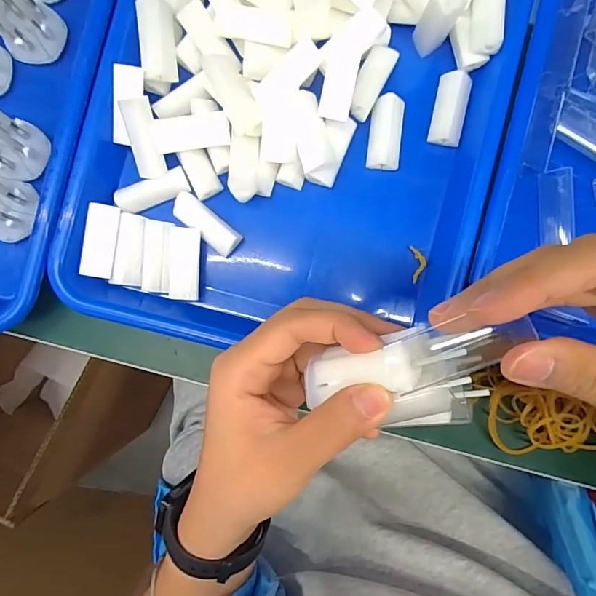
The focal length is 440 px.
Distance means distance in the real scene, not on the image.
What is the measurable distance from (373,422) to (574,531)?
0.20 meters

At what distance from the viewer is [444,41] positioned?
29.5cm

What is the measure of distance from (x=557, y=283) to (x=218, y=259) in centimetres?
20.2

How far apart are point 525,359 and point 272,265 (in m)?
0.18

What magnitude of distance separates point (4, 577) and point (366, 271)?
669 mm

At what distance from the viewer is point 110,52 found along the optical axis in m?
0.27

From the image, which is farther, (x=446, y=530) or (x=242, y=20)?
(x=446, y=530)

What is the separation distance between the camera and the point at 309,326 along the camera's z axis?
18.4 cm

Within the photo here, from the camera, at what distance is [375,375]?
0.17 m

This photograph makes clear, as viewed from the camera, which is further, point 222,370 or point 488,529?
point 488,529

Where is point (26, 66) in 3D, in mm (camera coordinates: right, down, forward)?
(-178, -152, 291)

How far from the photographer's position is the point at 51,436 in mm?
568

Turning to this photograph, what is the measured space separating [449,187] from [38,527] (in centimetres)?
70.4

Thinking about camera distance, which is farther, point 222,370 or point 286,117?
point 286,117

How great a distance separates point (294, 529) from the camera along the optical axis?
360 mm

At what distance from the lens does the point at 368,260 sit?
0.959 feet

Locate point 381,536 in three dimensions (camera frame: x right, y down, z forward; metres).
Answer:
(0.058, 0.164, 0.298)

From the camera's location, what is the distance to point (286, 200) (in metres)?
0.29

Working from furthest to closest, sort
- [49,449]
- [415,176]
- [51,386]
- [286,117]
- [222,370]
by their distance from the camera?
[51,386], [49,449], [415,176], [286,117], [222,370]

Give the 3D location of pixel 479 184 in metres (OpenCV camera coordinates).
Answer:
(0.113, -0.071, 0.270)

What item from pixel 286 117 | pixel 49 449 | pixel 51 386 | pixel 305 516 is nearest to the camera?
pixel 286 117

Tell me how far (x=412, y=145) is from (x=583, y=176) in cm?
11.7

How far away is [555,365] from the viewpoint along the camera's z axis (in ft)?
0.47
